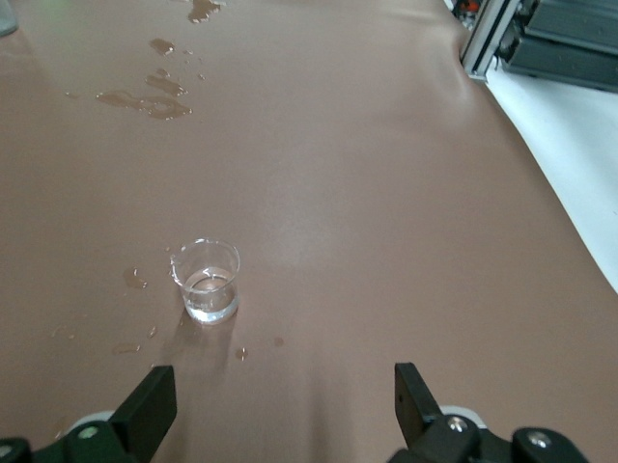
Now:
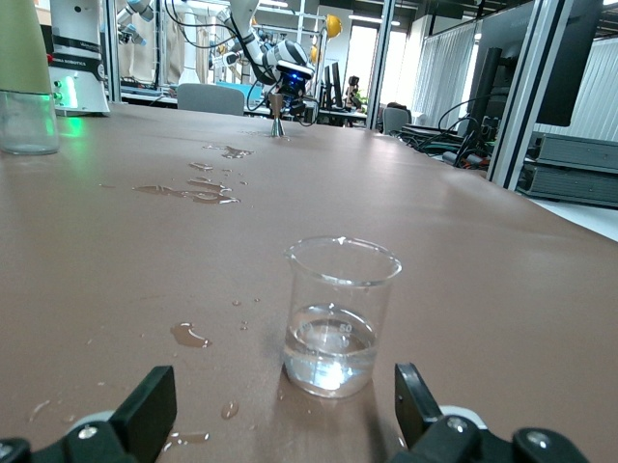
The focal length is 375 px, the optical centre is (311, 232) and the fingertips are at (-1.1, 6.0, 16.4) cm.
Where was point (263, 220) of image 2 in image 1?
[208, 142]
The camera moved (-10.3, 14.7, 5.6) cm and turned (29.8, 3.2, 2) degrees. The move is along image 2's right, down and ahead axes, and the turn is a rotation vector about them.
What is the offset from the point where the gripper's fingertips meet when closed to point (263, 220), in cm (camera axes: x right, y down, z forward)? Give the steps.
Match in image 1: (208, 142)
Lens distortion: small
Corrected for the turn = (208, 142) rotated by (-29.8, -3.2, -2) degrees = (183, 346)
Shift in y = 346 − 220 = 126 px
Pixels from centre = 346 − 232 = 114 px
Depth = (focal length × move down − pixels from centre × move ahead) ÷ shift = (375 × 14.7 − 114 × 5.6) ÷ 126 = (5512.5 − 638.4) ÷ 126 = 4874.1 ÷ 126 = 38.7 cm
Right of the camera = (x − centre x) × depth ÷ focal length = (263 − 311) × 38.7 ÷ 375 = -5.0 cm
Down from the camera = (y − centre y) × depth ÷ focal length = (220 − 232) × 38.7 ÷ 375 = -1.2 cm
From the fingertips = (right, down, depth) − fingertips = (-5.0, -1.2, 38.7) − (-1.1, 6.0, 16.4) = (-3.9, -7.2, 22.3) cm
If I closed now, would that point be between the fingertips? no
